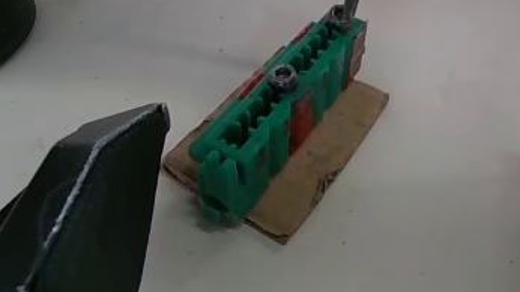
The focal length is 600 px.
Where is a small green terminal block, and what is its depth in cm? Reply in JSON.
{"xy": [251, 140], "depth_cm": 9.9}
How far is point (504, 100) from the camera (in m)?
0.130
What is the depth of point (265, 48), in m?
0.138
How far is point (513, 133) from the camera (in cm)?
12.2
